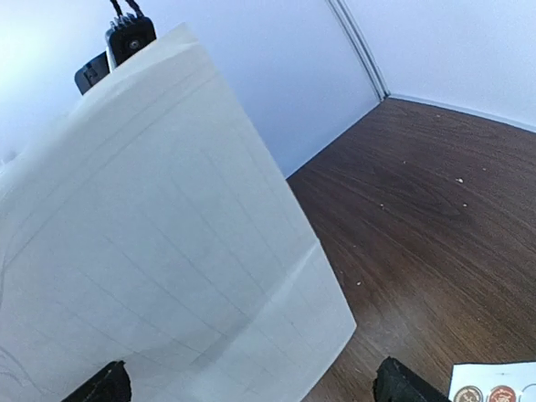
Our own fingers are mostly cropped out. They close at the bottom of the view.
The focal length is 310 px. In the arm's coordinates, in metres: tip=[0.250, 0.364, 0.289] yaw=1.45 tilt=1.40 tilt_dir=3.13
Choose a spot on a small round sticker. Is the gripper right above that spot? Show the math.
Small round sticker: pixel (469, 396)
Spot straight below the gripper: below the picture
Offset right in the picture ≈ 0.087 m
Offset up in the picture ≈ 0.034 m
Picture right, in the arm's axes = (cos(yaw), sin(yaw)) = (cos(1.45), sin(1.45)) = (0.121, 0.993)
Picture up, in the arm's axes = (-sin(yaw), cos(yaw)) = (-0.993, 0.121)
Move = offset right × picture right + offset up × picture up = 0.087 × (0.121, 0.993) + 0.034 × (-0.993, 0.121) = (-0.023, 0.091) m
New position = tip + move = (0.250, 0.364) + (-0.023, 0.091) = (0.227, 0.455) m
Length of the move = √((-0.023)² + 0.091²) = 0.094 m
Lined up (within 0.02 m)? 0.094 ≥ 0.02, so no
